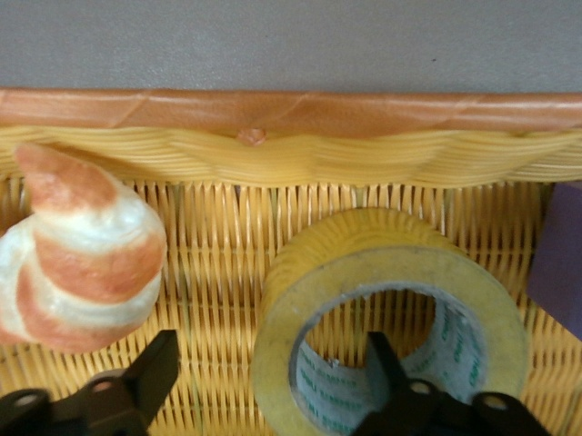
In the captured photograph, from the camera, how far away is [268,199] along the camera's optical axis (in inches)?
6.68

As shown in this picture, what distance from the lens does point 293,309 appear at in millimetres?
132

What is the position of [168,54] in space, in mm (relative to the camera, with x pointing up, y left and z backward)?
(73, 55, -153)

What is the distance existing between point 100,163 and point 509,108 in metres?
0.145

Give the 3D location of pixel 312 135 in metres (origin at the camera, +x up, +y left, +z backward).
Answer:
(0.027, -0.006, -0.111)

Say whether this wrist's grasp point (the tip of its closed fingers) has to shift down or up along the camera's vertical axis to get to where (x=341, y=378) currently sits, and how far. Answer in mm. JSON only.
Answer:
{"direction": "down", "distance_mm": 23}

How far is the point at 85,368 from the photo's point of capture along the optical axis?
19.7 cm

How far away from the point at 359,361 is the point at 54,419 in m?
0.145

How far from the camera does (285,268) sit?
5.92 inches

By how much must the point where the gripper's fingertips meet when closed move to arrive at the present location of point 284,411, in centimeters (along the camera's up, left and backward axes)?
(-1.8, -0.6, 1.7)

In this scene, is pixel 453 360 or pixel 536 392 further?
pixel 536 392

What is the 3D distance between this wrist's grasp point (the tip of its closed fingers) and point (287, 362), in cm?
2.7

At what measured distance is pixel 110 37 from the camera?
0.495 feet

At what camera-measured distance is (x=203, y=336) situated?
191mm

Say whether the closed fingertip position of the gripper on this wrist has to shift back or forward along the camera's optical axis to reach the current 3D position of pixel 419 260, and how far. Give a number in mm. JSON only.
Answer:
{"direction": "back", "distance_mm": 38}

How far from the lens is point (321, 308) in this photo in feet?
0.432

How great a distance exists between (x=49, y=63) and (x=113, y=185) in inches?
2.96

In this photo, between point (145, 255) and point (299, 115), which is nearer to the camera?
point (299, 115)

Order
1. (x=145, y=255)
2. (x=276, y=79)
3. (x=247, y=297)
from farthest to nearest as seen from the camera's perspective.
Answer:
(x=247, y=297) → (x=276, y=79) → (x=145, y=255)

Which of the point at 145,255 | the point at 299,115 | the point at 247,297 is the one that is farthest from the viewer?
the point at 247,297

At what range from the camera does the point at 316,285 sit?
0.425 feet

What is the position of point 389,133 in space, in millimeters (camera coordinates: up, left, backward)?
(27, -30, -108)

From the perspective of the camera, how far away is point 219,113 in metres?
0.103

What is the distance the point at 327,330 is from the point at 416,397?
91mm

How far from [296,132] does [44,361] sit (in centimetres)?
19.3

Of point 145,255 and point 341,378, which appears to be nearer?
point 145,255

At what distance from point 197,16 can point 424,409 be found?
0.168 meters
